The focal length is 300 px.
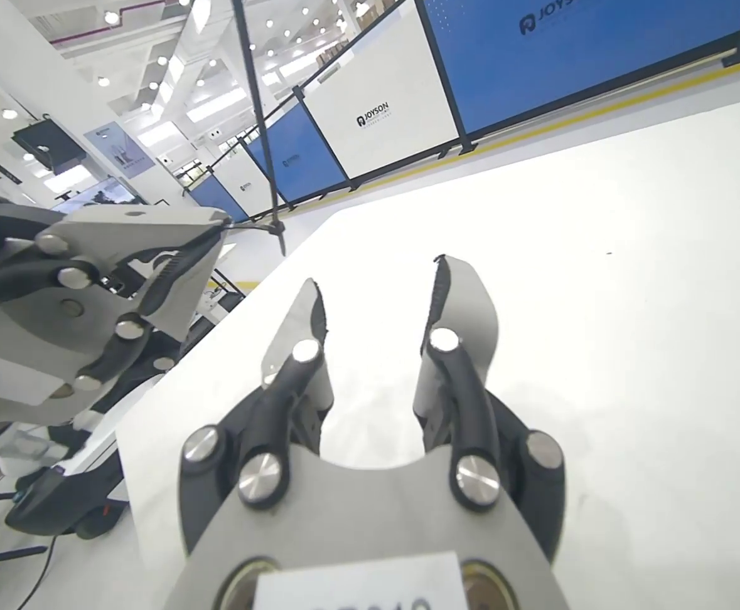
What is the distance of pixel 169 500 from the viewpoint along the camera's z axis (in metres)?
0.28

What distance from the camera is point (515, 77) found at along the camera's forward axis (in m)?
1.69

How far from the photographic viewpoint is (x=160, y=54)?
14.081 feet

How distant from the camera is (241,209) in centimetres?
405.0

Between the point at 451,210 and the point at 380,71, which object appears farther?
the point at 380,71

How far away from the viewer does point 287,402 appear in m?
0.08

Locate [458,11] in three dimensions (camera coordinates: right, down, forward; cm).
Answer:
(55.6, -182.3, 159.2)

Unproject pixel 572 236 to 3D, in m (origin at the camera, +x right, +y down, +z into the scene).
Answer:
(0.187, -0.064, 0.248)

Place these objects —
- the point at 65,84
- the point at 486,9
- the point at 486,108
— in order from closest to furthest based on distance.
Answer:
1. the point at 486,9
2. the point at 486,108
3. the point at 65,84

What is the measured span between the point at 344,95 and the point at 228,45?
3.96 meters

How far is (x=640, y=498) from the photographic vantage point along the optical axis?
12.7cm

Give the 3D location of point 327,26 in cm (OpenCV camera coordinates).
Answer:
(-75.0, -507.8, 477.2)

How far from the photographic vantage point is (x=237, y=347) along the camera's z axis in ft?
1.41

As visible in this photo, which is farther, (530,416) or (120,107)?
(120,107)

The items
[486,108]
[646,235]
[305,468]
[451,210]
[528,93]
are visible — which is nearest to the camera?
[305,468]

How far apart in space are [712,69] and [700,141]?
1.99 m

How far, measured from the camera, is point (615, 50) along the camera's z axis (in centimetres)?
137.2

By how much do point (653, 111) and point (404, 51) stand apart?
5.167 feet

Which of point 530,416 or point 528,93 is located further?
point 528,93

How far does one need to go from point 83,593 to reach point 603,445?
198.8 centimetres

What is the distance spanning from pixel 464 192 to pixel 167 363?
1.372 ft

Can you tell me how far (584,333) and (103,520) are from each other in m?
1.94

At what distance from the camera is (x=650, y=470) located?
0.13 metres
